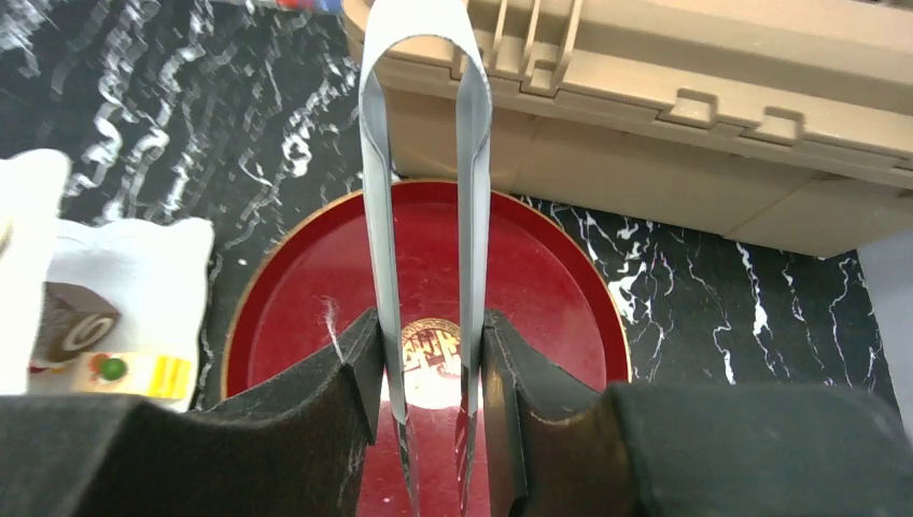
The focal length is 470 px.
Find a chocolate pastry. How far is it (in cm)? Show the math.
Location: (81, 317)
Endpoints: (71, 360), (85, 288)
Span in the image = √((85 - 71)² + (360 - 288)²) = 73 px
Physical span ≈ 5.1 cm
Depth = focal length × physical span / span in the image = 470 × 5.1 / 73 = 32.8 cm
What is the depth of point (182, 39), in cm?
46.4
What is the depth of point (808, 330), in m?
0.409
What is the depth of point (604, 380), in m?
0.374
